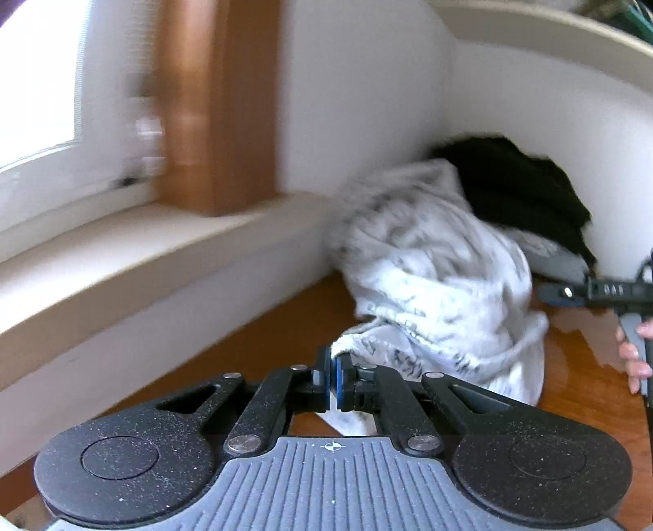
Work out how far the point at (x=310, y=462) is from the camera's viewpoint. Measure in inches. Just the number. 2.1
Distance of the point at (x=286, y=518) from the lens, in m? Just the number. 0.039
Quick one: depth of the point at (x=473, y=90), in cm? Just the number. 56.6
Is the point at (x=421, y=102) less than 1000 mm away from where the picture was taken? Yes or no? yes
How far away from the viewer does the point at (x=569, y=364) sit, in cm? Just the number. 23.6
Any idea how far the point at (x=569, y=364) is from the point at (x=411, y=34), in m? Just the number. 0.509
